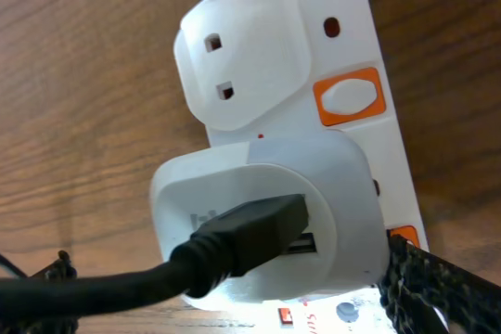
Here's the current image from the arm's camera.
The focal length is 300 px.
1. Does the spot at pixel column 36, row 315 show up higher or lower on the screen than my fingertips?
Lower.
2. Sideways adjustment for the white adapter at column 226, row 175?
Right by 0.003 m.
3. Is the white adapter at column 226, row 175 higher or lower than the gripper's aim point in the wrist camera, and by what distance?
Up by 0.035 m.
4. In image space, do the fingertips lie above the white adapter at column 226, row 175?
No.
